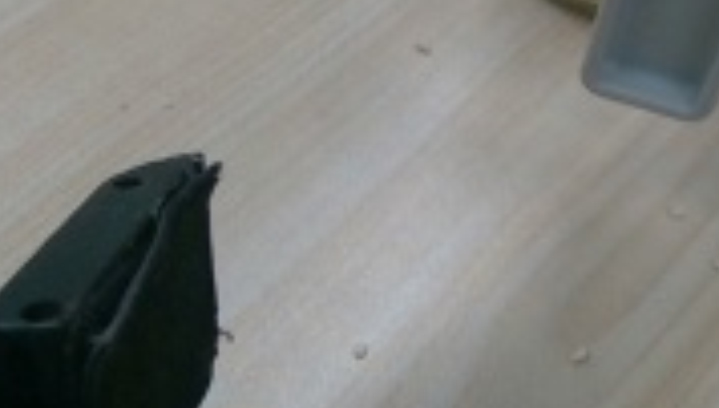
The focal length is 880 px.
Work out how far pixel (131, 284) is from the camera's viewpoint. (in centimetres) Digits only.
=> 7.6
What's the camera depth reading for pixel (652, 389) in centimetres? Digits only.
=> 13.7
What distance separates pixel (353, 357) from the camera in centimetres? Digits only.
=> 14.0
